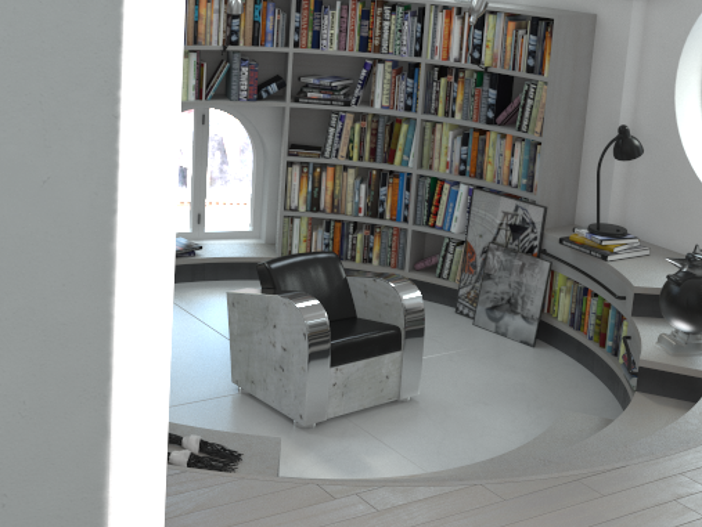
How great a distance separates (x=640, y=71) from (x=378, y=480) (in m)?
3.62

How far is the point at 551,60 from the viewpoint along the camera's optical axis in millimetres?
7584

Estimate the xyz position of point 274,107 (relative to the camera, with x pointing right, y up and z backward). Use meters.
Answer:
(-0.54, 1.12, -8.70)

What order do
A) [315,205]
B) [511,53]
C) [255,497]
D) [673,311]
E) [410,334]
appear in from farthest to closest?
[315,205] → [511,53] → [410,334] → [673,311] → [255,497]

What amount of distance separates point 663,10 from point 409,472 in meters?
3.29

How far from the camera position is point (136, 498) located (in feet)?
10.3

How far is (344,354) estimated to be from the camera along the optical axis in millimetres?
6471

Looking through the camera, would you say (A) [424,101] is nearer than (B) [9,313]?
No

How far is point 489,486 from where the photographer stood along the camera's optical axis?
14.7ft

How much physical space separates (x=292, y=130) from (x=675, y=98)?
8.76 feet

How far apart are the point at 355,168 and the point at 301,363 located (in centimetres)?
254

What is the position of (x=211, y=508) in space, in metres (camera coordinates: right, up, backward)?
(-0.47, -0.81, -4.15)

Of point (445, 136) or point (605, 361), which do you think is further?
point (445, 136)

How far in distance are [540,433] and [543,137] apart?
200 centimetres

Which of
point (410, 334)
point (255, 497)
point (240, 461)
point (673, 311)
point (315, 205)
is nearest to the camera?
point (255, 497)

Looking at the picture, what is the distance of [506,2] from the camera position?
814cm

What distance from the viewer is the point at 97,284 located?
2893mm

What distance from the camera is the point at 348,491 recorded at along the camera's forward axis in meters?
4.35

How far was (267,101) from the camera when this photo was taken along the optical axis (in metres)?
8.36

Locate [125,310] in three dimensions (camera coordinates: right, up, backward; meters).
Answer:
(-0.55, -0.11, -2.96)

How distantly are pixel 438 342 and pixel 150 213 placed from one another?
5.03 meters

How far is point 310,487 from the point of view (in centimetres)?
435

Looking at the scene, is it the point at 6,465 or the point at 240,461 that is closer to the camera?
the point at 6,465
